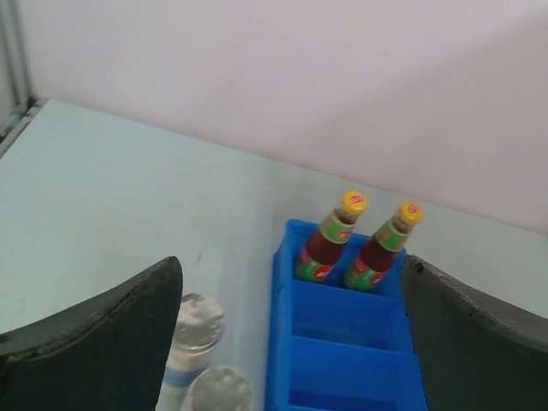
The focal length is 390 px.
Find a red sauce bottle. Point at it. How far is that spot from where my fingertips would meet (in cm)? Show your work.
Where the fingertips would meet: at (291, 266), depth ~ 14.9 cm
Red sauce bottle: at (318, 255), depth ~ 52.9 cm
Forward = object depth - fingertip depth = 52.9 - 14.9 = 38.0 cm
Right of the fingertips ~ 3.3 cm
Down from the fingertips ~ 3.0 cm
Total distance = sqrt(forward**2 + right**2 + down**2) = sqrt(38.0**2 + 3.3**2 + 3.0**2) = 38.3 cm
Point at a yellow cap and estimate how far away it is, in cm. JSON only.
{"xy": [353, 200], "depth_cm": 47.6}
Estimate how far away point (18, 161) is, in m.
0.586
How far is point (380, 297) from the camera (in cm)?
56.9
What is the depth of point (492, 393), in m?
0.081
